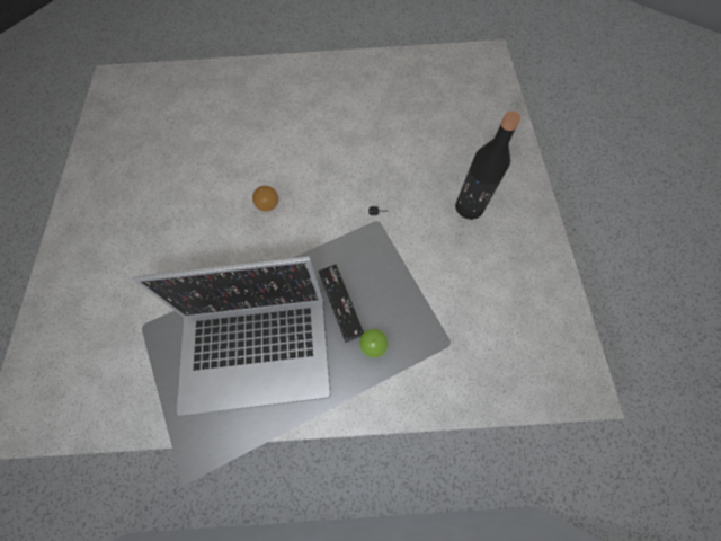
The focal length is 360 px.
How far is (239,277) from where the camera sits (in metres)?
0.686

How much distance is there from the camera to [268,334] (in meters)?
0.804

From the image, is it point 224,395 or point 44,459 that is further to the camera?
point 44,459

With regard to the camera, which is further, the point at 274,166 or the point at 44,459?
the point at 44,459

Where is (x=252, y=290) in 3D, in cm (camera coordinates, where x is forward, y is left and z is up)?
(74.0, 22.2, -4.1)

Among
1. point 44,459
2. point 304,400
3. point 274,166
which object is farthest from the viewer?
point 44,459

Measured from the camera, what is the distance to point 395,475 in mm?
1230

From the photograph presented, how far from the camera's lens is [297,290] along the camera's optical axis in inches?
30.06

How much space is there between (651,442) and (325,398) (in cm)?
124.4

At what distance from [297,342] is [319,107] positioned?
0.706 m

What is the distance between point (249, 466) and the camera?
1.250 meters

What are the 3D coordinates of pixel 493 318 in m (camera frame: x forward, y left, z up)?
(0.819, -0.305, -0.110)

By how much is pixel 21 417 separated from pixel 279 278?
2.086 feet

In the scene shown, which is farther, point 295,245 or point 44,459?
point 44,459

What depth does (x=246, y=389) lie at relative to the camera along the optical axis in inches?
29.95

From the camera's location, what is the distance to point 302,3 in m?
2.204

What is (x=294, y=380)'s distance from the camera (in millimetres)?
765

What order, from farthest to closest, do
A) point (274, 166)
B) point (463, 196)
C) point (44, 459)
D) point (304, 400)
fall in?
point (44, 459), point (274, 166), point (463, 196), point (304, 400)

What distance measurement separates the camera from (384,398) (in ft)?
2.490

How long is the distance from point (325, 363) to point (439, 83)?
0.900m

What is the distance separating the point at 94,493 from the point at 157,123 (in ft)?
4.110

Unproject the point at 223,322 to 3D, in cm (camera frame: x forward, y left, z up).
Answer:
(81.6, 31.2, -11.9)

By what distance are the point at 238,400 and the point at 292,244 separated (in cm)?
38.2
